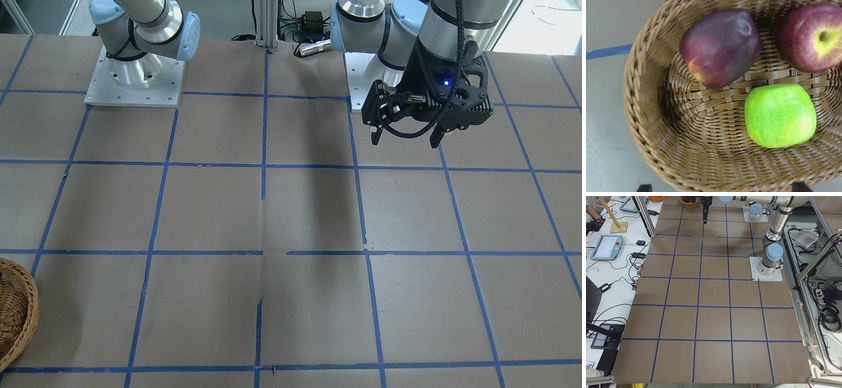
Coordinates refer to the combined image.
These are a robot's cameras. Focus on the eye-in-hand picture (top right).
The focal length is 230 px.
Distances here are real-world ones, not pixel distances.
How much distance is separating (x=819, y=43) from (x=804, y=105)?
6.9 cm

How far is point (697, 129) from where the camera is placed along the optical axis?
297 millimetres

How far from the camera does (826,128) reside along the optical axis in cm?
34.1

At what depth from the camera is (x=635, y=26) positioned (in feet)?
0.913

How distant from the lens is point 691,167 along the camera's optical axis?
0.264 meters

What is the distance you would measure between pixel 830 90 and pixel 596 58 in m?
0.324

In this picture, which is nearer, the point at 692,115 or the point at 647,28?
the point at 647,28

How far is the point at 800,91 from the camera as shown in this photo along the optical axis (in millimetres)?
260

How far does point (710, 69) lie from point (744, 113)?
7.7 centimetres

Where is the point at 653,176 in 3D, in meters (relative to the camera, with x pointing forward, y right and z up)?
(0.307, -0.082, -0.111)

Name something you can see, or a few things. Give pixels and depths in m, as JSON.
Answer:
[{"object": "maroon apple", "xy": [719, 45], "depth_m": 0.224}, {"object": "wicker basket", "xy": [658, 135], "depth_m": 0.256}]

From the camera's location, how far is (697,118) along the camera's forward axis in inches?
11.67

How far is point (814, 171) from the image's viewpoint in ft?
0.935

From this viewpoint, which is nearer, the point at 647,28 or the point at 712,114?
the point at 647,28

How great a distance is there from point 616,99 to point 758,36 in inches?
7.35

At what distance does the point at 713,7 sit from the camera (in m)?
0.257

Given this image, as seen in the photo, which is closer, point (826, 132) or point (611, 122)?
point (611, 122)

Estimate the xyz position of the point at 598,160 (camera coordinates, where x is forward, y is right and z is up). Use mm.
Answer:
(289, -151, -84)
